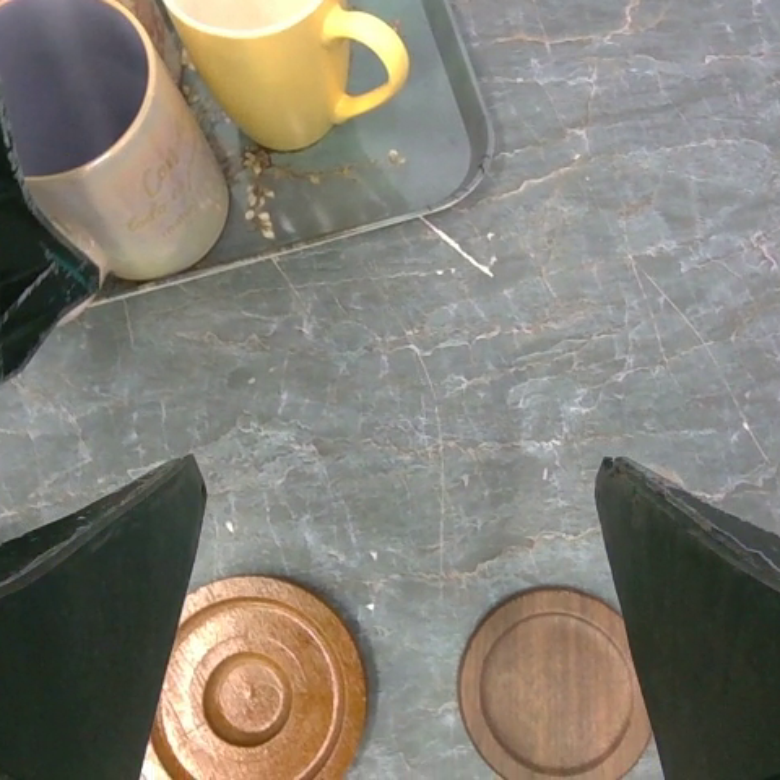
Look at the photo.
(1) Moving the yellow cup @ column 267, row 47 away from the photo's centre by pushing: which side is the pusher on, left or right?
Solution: right
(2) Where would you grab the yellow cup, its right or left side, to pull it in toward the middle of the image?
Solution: right
